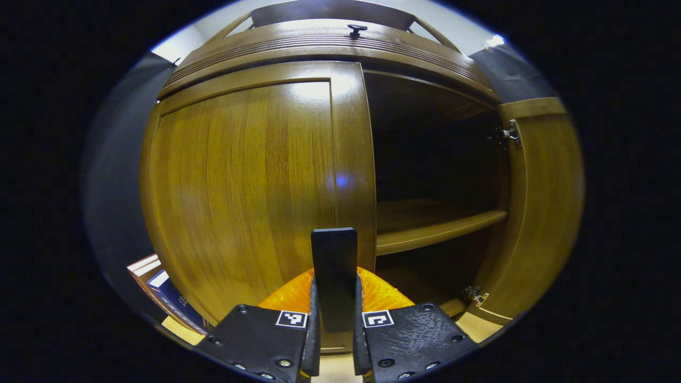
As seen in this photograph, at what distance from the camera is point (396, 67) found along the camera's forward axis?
0.130 m

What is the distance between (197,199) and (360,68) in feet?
0.664

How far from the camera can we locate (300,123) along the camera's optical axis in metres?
0.123

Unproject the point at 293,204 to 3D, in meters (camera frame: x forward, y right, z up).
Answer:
(0.132, -0.035, -0.012)

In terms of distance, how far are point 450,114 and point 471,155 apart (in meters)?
0.099

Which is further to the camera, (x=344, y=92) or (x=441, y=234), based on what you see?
(x=441, y=234)

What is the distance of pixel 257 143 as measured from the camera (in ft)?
0.395

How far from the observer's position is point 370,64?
126 millimetres

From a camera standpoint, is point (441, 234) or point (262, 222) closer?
point (262, 222)

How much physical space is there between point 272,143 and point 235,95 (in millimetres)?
69

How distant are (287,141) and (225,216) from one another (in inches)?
3.49

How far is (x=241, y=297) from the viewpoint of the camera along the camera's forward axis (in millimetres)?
133

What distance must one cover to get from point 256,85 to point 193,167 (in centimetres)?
9.9

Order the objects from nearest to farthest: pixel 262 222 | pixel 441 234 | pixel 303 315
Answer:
1. pixel 303 315
2. pixel 262 222
3. pixel 441 234

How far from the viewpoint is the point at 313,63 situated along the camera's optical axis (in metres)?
0.113

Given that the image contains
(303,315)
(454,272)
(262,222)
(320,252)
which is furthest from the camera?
(454,272)

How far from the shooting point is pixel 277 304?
75 millimetres

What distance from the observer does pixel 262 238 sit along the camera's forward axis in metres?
0.130

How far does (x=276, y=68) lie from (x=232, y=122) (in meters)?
0.069

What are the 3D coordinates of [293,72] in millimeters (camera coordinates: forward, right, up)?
(112, -39, 120)

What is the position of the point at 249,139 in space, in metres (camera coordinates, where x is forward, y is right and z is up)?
(0.119, -0.071, 0.047)

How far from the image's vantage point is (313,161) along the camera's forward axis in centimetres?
12.9

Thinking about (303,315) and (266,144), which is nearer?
(303,315)
